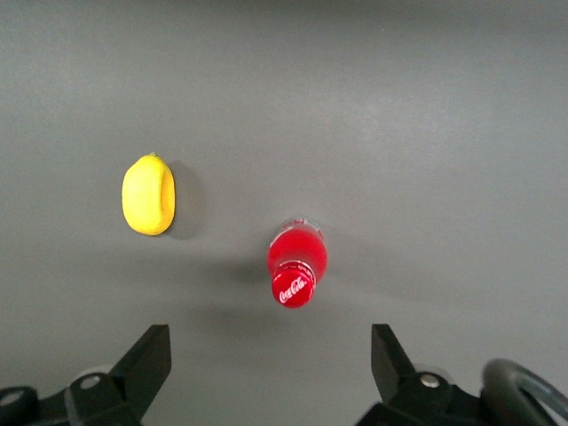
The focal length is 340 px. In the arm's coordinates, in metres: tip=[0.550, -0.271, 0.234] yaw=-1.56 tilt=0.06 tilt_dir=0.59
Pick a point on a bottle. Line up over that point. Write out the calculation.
Bottle: at (296, 259)
Spot straight below the gripper: (275, 293)
Error right in the image ≈ 0.013 m
Error up in the image ≈ 0.017 m
Image right, in the arm's axes = (cos(yaw), sin(yaw)) = (cos(-1.56), sin(-1.56)) = (0.011, -1.000)
Image up, in the arm's axes = (-sin(yaw), cos(yaw)) = (1.000, 0.011)
Move = error right × image right + error up × image up = 0.013 × (0.011, -1.000) + 0.017 × (1.000, 0.011) = (0.017, -0.013) m
Target = tip + move = (0.550, -0.271) + (0.017, -0.013) = (0.567, -0.284) m
Distance to move = √(0.017² + (-0.013)²) = 0.021 m
Already lined up (within 0.02 m)? 0.021 ≥ 0.02, so no
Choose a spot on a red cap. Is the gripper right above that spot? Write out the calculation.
Red cap: at (293, 281)
Spot straight below the gripper: (275, 293)
Error right in the image ≈ 0.011 m
Error up in the image ≈ 0.007 m
Image right, in the arm's axes = (cos(yaw), sin(yaw)) = (cos(-1.56), sin(-1.56)) = (0.011, -1.000)
Image up, in the arm's axes = (-sin(yaw), cos(yaw)) = (1.000, 0.011)
Move = error right × image right + error up × image up = 0.011 × (0.011, -1.000) + 0.007 × (1.000, 0.011) = (0.007, -0.011) m
Target = tip + move = (0.550, -0.271) + (0.007, -0.011) = (0.557, -0.282) m
Distance to move = √(0.007² + (-0.011)²) = 0.013 m
Lined up (within 0.02 m)? 0.013 < 0.02, so yes
